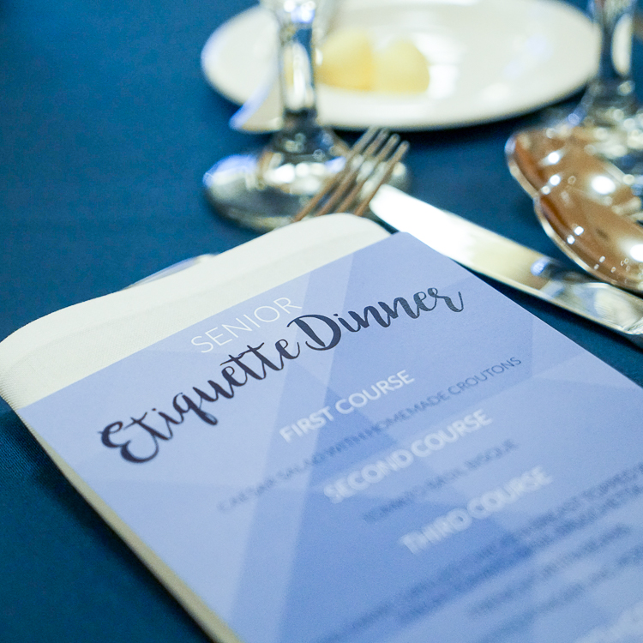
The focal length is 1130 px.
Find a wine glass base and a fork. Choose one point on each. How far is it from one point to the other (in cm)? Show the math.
Wine glass base: pixel (265, 190), depth ~ 38.1 cm
Fork: pixel (358, 176), depth ~ 37.5 cm
Gap across the image ~ 3.2 cm
Depth gap = 38.1 - 37.5 = 0.6 cm
Total distance = sqrt(gap across the image**2 + depth gap**2) = sqrt(3.2**2 + 0.6**2) = 3.3 cm
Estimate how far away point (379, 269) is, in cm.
30.3
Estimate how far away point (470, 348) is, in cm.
28.2
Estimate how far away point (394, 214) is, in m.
0.35
